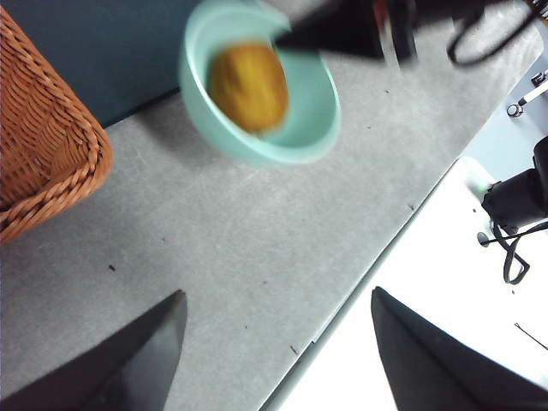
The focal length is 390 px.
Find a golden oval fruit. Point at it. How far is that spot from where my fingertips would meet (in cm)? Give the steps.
Where the fingertips would meet: pixel (283, 299), depth ~ 12.3 cm
Golden oval fruit: pixel (249, 86), depth ~ 30.4 cm
Forward = object depth - fingertip depth = 30.4 - 12.3 = 18.1 cm
Right of the fingertips ~ -2.5 cm
Down from the fingertips ~ -12.3 cm
Straight-line distance = sqrt(forward**2 + right**2 + down**2) = sqrt(18.1**2 + (-2.5)**2 + (-12.3)**2) = 22.0 cm
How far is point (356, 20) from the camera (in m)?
0.29
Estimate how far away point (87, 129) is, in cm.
25.4
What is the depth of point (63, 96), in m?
0.26
